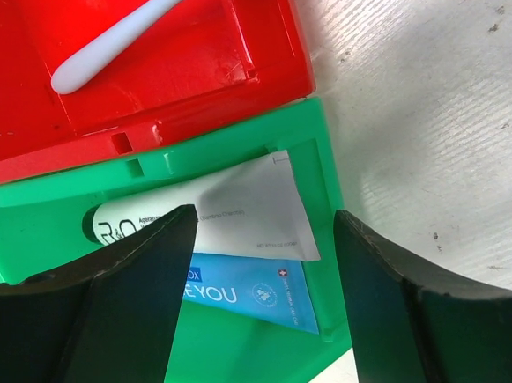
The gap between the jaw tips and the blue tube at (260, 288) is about 0.042 meters.
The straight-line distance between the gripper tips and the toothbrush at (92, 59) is 0.121 meters.
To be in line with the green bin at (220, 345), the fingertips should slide 0.023 meters left.
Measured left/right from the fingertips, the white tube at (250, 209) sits 0.005 meters left.
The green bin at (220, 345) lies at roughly 0.179 meters from the camera.
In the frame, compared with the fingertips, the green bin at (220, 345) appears lower.
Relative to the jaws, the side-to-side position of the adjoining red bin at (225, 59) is 0.021 meters left.
